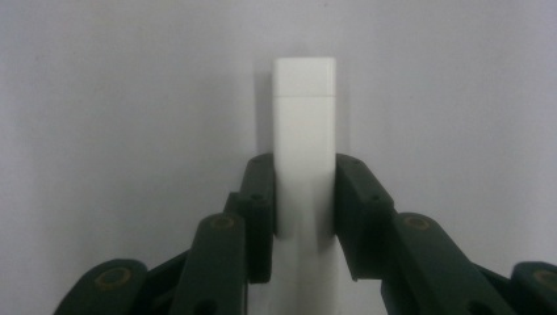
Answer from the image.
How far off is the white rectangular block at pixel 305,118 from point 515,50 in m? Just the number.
0.101

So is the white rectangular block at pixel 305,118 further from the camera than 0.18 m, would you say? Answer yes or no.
No

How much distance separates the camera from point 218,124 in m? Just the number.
0.105

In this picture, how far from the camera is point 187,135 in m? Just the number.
0.104

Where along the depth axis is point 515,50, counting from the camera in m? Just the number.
0.114

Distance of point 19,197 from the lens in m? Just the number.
0.101

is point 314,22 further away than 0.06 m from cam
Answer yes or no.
Yes

